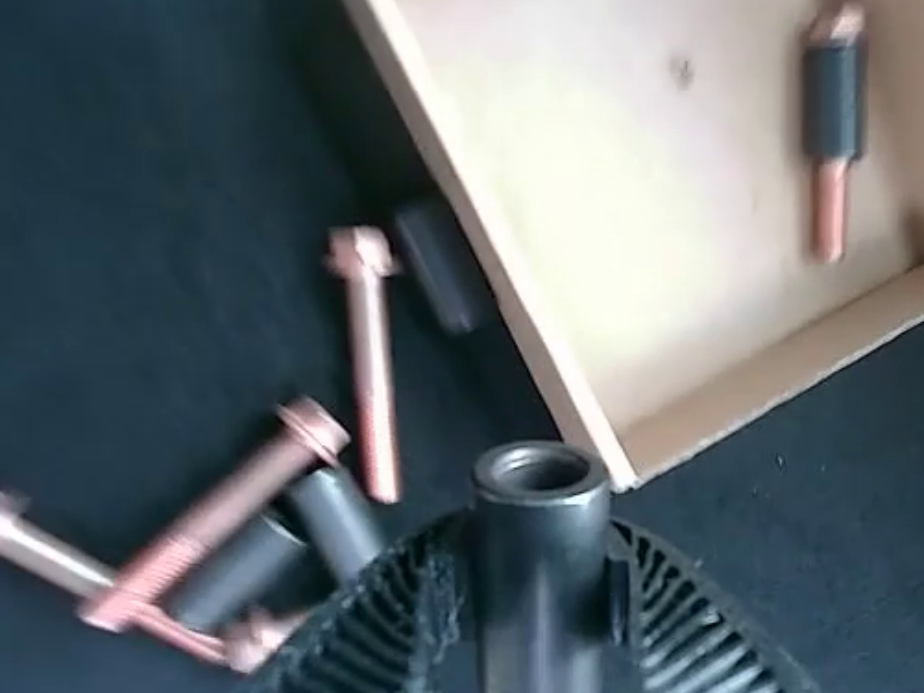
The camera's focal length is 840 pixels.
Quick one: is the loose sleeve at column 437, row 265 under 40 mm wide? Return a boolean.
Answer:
true
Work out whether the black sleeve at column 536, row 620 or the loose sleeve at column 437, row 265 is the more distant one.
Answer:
the loose sleeve
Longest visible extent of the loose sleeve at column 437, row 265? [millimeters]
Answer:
38 mm
